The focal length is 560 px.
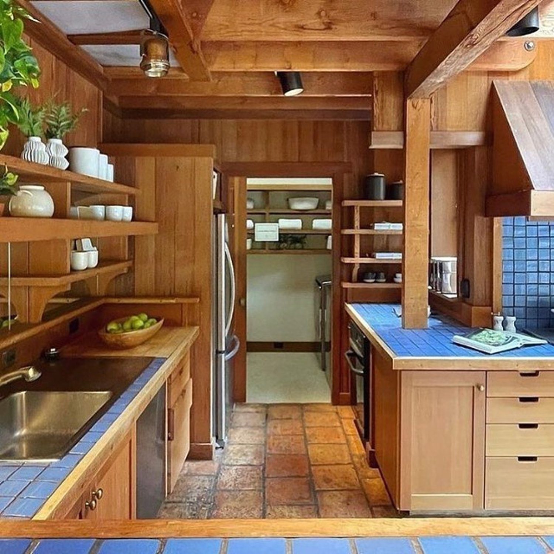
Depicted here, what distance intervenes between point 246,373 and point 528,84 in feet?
11.8

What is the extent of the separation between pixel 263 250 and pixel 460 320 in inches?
139

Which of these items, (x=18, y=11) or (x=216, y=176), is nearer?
(x=18, y=11)

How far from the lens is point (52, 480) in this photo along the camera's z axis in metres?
1.41

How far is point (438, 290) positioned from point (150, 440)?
258 cm

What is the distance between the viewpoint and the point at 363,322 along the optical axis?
3604mm

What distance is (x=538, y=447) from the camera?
268cm

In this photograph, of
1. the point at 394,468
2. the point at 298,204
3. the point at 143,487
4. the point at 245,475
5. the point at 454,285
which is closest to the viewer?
the point at 143,487

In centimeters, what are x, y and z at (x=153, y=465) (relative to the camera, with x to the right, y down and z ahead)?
(-55, 85, 251)

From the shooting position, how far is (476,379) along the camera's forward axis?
267cm

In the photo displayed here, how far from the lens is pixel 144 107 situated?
4.16 m

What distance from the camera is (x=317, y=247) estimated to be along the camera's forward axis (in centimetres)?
695

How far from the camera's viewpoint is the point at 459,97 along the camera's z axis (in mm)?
3412

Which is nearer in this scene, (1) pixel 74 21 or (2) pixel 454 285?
(1) pixel 74 21

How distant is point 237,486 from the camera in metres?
3.29

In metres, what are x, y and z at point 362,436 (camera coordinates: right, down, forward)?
(0.58, 1.08, 3.76)

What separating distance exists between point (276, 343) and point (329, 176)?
290 cm

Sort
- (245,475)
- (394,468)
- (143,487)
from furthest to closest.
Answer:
(245,475) → (394,468) → (143,487)

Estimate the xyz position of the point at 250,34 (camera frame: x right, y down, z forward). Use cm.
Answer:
(-12, -113, 260)

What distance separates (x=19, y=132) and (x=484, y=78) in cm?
264

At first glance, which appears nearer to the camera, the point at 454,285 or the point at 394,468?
the point at 394,468

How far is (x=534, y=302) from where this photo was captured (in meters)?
3.45

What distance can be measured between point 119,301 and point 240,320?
59.5 inches
